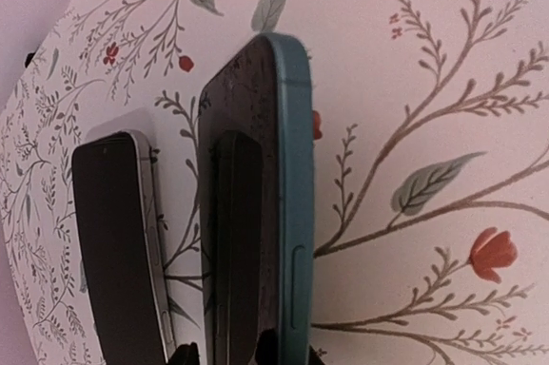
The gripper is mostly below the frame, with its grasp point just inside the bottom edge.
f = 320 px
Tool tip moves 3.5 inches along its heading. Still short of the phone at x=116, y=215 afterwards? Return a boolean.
False
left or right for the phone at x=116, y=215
Looks like left.
